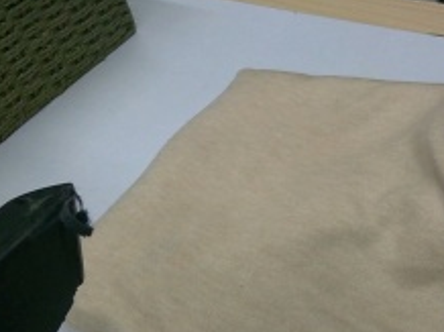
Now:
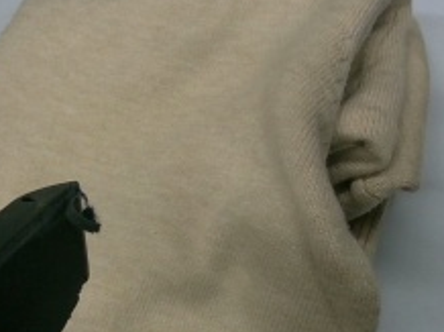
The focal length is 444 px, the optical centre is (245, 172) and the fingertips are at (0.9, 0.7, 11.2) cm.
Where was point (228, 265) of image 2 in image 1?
[387, 223]
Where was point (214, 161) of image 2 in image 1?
[377, 170]
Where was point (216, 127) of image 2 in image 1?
[377, 154]
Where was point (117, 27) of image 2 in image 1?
[309, 96]
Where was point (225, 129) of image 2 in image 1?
[383, 155]
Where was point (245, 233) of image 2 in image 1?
[400, 206]
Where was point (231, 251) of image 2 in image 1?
[390, 215]
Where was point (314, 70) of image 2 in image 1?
out of view
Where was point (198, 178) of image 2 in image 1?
[367, 177]
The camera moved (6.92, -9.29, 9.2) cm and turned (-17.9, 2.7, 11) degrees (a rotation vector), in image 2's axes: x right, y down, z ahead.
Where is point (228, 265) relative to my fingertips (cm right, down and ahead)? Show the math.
Match in image 1: (387, 223)
Lens distortion: small
With the camera's turn undone = (387, 223) rotated by (17.9, -2.7, -11) degrees = (361, 57)
Parallax in y = 57 − 265 = -208 px
Pixels from centre = 57 − 172 = -115 px
Depth = (focal length × move down − pixels from centre × move ahead) ÷ parallax = (444 × (-9.29) − (-115) × 9.2) ÷ (-208) = (-4124.76 − (-1058)) ÷ (-208) = -3066.76 ÷ (-208) = 14.7 cm
Right of the camera = (x − centre x) × depth ÷ focal length = (228 − 245) × 14.7 ÷ 444 = -0.6 cm
Down from the camera = (y − centre y) × depth ÷ focal length = (265 − 172) × 14.7 ÷ 444 = 3.1 cm
Offset = (right, down, depth) − fingertips = (-0.6, 3.1, 14.7) − (0.9, 0.7, 11.2) = (-1.5, 2.4, 3.5) cm
Between the fingers? no
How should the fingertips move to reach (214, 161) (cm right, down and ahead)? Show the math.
Match in image 1: (377, 170)
Lens distortion: small
With the camera's turn undone = (377, 170) rotated by (17.9, -2.7, -11) degrees = (345, 3)
Parallax in y = 3 − 161 = -158 px
Pixels from centre = 3 − 172 = -169 px
Depth = (focal length × move down − pixels from centre × move ahead) ÷ parallax = (444 × (-9.29) − (-169) × 9.2) ÷ (-158) = (-4124.76 − (-1554.8)) ÷ (-158) = -2569.96 ÷ (-158) = 16.3 cm
Right of the camera = (x − centre x) × depth ÷ focal length = (214 − 245) × 16.3 ÷ 444 = -1.1 cm
Down from the camera = (y − centre y) × depth ÷ focal length = (161 − 172) × 16.3 ÷ 444 = -0.4 cm
Offset = (right, down, depth) − fingertips = (-1.1, -0.4, 16.3) − (0.9, 0.7, 11.2) = (-2.0, -1.1, 5.1) cm
Between the fingers? no
